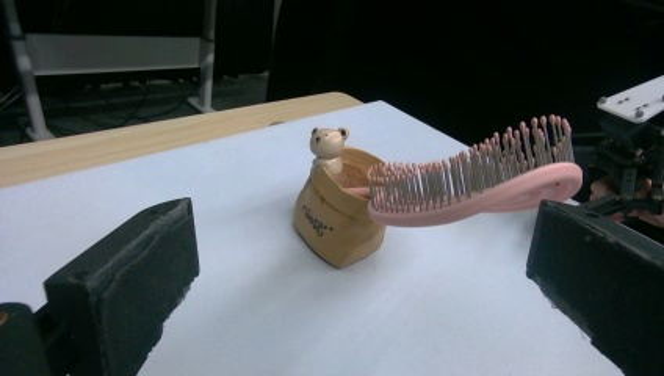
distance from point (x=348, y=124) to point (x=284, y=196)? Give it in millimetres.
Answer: 231 millimetres
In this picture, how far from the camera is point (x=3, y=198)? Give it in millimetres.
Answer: 263 millimetres
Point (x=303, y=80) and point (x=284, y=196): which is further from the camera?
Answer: Point (x=303, y=80)
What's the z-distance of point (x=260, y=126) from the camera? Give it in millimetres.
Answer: 509 millimetres
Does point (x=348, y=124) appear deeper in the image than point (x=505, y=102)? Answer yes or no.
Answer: No
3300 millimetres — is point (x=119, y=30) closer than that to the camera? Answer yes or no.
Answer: Yes
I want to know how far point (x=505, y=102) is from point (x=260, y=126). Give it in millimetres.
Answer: 1096 millimetres
